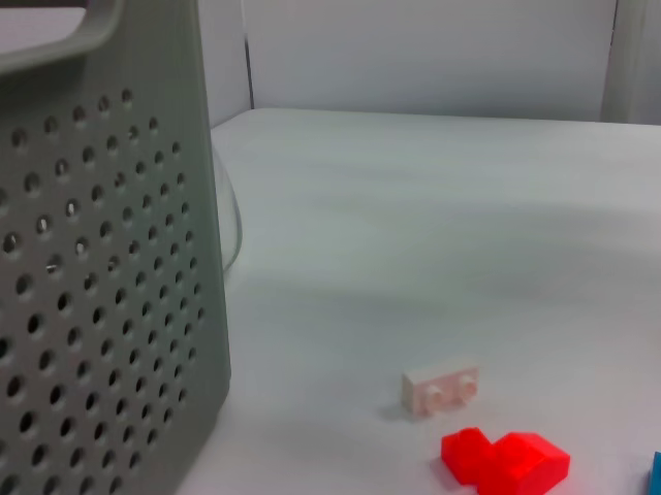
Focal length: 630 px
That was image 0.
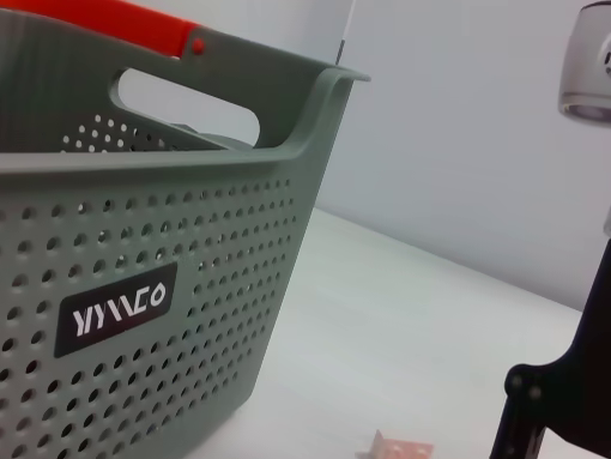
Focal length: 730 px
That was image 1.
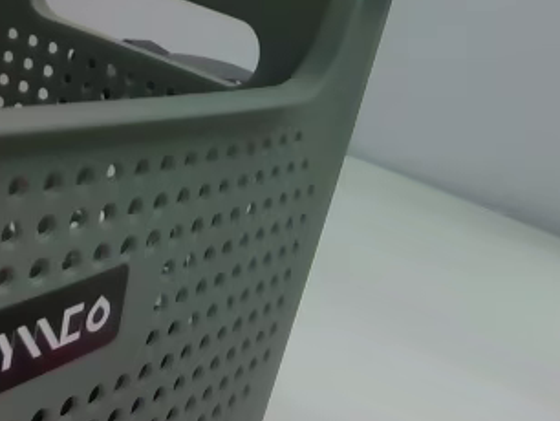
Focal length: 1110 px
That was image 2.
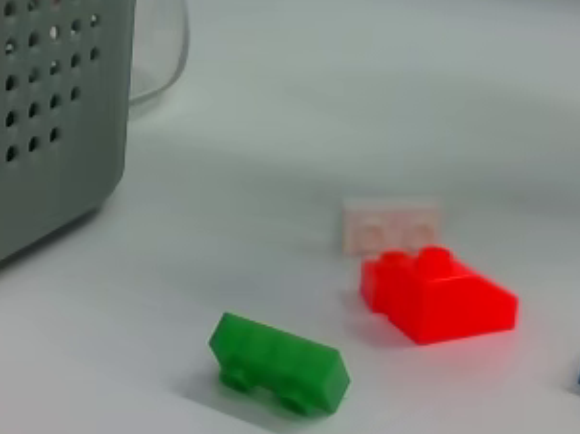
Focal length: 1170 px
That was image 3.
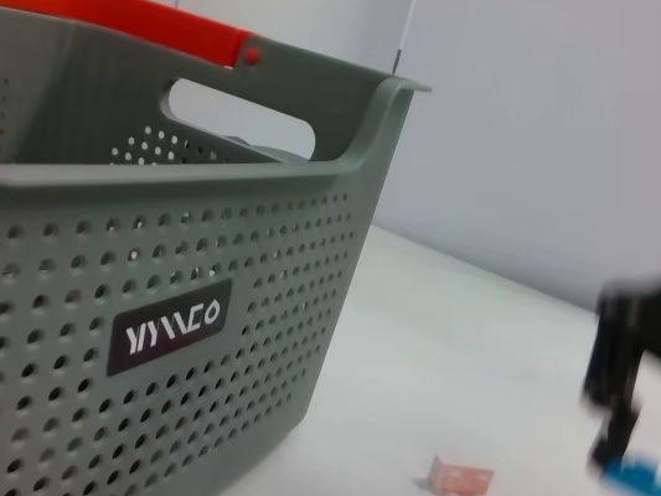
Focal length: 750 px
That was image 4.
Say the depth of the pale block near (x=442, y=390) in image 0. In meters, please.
0.260 m
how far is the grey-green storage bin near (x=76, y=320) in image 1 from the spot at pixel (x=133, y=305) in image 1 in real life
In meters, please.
0.027 m
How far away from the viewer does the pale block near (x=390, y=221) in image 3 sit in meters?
0.369 m
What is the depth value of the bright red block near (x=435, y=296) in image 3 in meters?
0.316 m
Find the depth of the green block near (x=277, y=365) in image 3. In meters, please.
0.278 m
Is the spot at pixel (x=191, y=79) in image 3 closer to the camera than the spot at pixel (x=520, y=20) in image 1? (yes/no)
yes
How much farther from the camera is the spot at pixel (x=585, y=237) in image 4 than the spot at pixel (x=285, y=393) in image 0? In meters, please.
0.554 m
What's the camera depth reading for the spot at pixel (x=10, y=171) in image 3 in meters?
0.320 m
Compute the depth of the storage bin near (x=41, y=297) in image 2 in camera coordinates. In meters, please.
0.252 m
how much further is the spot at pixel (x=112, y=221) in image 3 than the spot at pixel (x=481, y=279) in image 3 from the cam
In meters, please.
0.058 m
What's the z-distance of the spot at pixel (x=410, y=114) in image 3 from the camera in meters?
0.515 m
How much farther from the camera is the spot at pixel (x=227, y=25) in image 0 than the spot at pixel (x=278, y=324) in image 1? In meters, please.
0.146 m
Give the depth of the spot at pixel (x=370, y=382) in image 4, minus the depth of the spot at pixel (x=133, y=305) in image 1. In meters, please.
0.246 m
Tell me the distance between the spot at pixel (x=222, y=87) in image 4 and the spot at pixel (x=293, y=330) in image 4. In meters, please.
0.180 m
